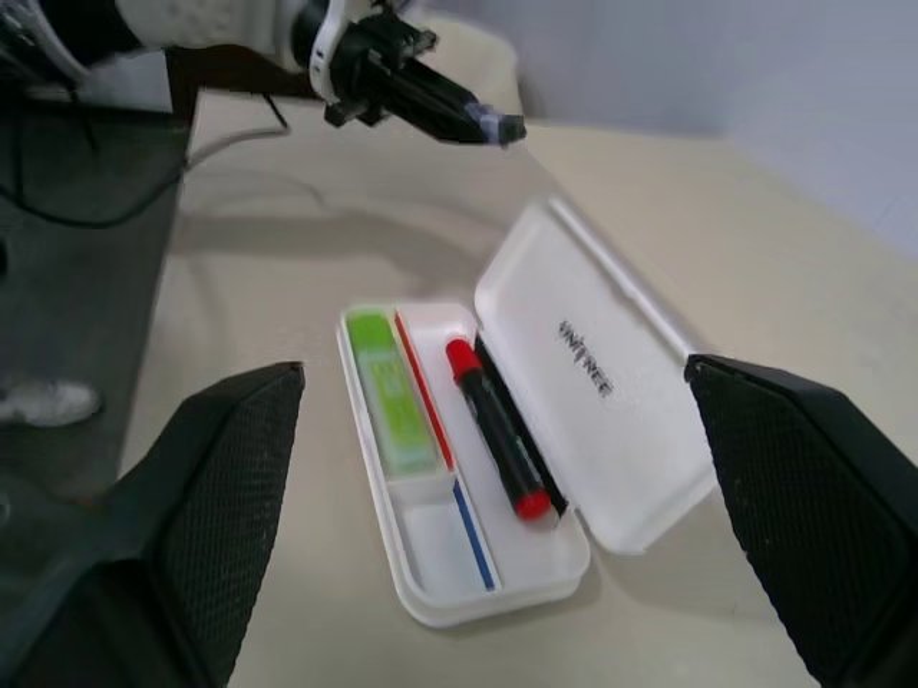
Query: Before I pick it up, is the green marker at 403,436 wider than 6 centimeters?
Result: No.
